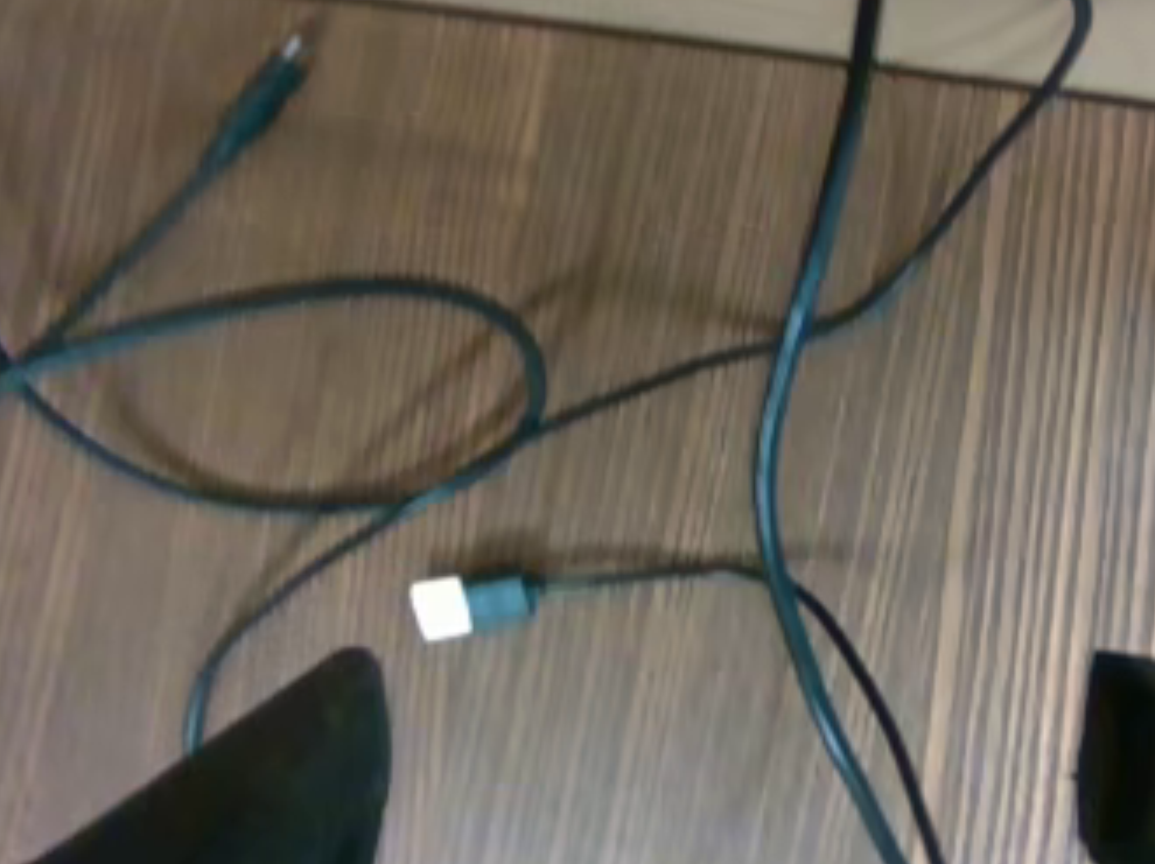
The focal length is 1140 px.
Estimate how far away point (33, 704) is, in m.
0.290
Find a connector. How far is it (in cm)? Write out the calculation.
Position in the image: (463, 606)
Opposite edges: (414, 614), (541, 589)
Span in the image = √((541 - 414)² + (614 - 589)²) = 129 px
True span ≈ 3.3 cm
Distance = focal length × true span / span in the image = 1140 × 3.3 / 129 = 29.2 cm
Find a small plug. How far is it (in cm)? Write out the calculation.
Position in the image: (278, 82)
Opposite edges: (215, 162), (305, 41)
Span in the image = √((305 - 215)² + (162 - 41)²) = 151 px
True span ≈ 4.0 cm
Distance = focal length × true span / span in the image = 1140 × 4.0 / 151 = 30.2 cm
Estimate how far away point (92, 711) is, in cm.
28.9
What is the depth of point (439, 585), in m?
0.286
